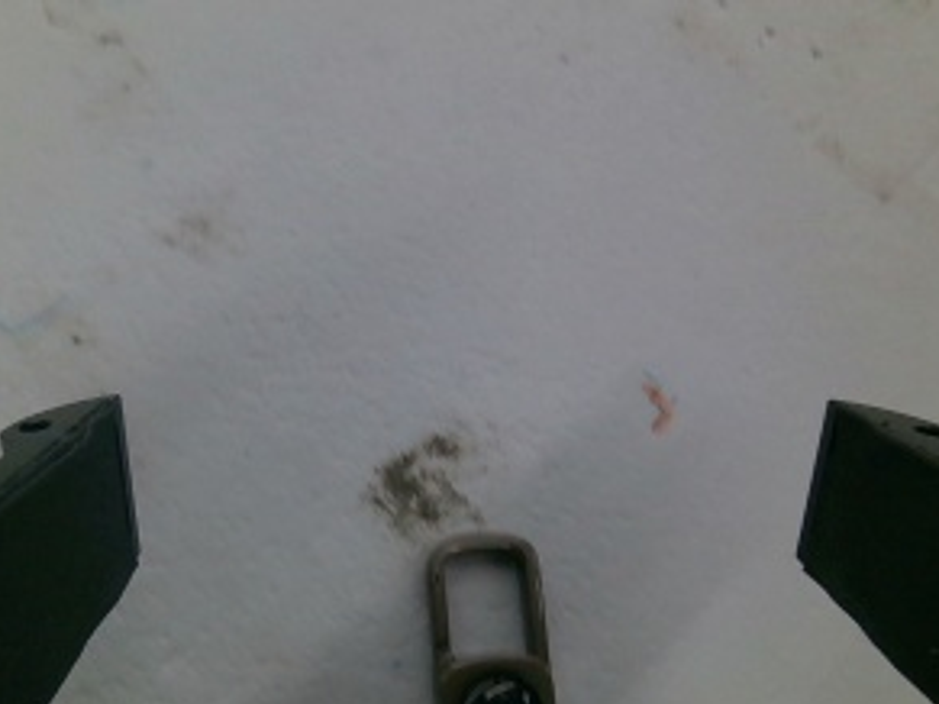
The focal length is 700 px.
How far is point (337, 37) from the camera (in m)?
0.172
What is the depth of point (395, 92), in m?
0.169
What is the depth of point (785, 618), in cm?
14.1
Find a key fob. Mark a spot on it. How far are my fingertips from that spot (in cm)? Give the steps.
Where the fingertips would meet: pixel (457, 434), depth ≈ 11.4 cm
Key fob: pixel (495, 689), depth ≈ 12.2 cm
Forward = object depth − fingertip depth = 12.2 − 11.4 = 0.8 cm
Right of the fingertips ≈ 0.7 cm
Down from the fingertips ≈ 4.5 cm
Distance = √(forward² + right² + down²) = √(0.8² + 0.7² + 4.5²) = 4.6 cm
